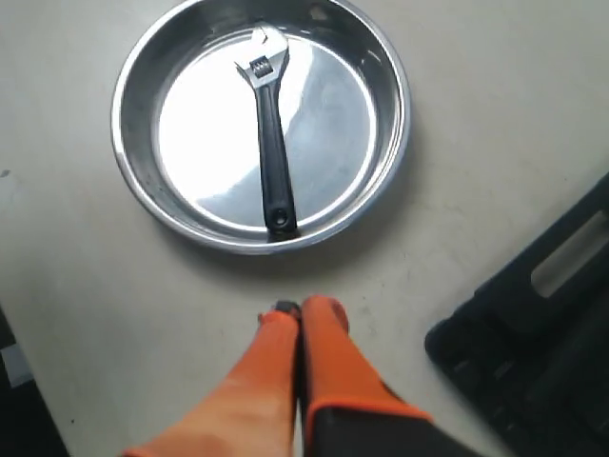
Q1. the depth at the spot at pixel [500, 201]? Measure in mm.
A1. 379 mm

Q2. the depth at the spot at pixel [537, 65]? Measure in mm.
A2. 407 mm

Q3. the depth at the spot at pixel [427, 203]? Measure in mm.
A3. 381 mm

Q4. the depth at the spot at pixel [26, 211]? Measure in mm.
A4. 394 mm

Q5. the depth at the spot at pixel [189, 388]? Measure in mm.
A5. 353 mm

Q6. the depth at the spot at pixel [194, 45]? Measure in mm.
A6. 409 mm

